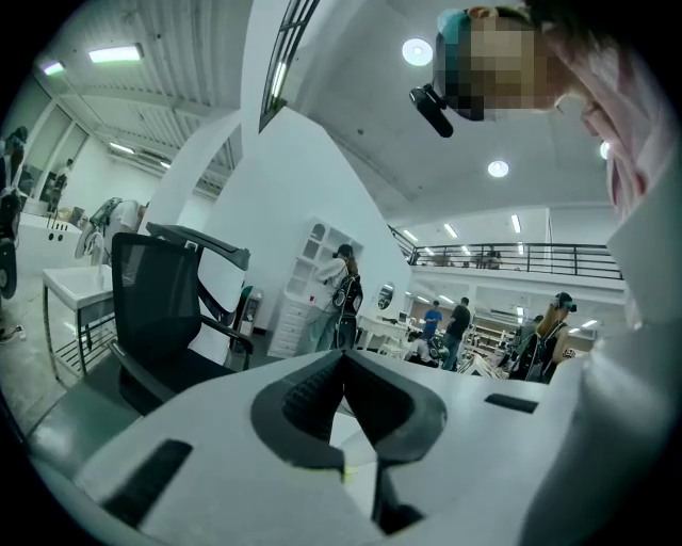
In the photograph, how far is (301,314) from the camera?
1.830 m

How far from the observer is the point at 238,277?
92.1cm

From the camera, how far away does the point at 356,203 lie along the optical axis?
2.729 m

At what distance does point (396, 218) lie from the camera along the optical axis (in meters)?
6.839

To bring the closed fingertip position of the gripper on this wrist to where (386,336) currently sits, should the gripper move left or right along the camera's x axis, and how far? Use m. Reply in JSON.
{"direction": "right", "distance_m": 0.815}

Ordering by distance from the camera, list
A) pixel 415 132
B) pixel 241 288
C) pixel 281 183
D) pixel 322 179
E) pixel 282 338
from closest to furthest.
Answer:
pixel 241 288 → pixel 282 338 → pixel 281 183 → pixel 322 179 → pixel 415 132

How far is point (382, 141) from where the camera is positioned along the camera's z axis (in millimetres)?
4382

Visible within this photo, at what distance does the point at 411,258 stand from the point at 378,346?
466.9 centimetres

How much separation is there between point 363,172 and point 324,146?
414.2cm

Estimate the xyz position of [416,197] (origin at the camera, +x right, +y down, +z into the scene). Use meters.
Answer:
(3.255, -3.201, 6.272)

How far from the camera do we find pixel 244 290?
179.6 centimetres

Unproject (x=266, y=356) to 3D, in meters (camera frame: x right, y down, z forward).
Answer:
(-0.863, 0.995, 1.644)

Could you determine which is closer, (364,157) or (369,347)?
(369,347)

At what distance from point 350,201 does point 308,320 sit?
2.058 m

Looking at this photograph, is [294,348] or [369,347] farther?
[369,347]

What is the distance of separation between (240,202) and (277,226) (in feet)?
2.054

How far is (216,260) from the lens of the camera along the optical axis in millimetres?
781

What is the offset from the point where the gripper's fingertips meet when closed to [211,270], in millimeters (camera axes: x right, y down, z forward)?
(-737, -59, 651)

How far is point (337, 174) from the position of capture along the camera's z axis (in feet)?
8.269

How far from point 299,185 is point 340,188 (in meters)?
0.701

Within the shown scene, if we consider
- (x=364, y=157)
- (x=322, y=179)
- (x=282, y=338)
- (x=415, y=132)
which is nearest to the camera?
(x=282, y=338)

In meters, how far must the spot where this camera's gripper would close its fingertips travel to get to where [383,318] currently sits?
3.203

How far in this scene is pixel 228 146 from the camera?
163.7 cm

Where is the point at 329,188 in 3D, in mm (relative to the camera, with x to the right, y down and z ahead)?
(-188, -1370, 2471)

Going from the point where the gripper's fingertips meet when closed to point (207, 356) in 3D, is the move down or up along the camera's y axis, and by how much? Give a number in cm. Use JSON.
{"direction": "down", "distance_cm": 46.0}

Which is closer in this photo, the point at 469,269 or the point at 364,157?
the point at 469,269

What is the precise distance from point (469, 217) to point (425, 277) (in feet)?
10.197
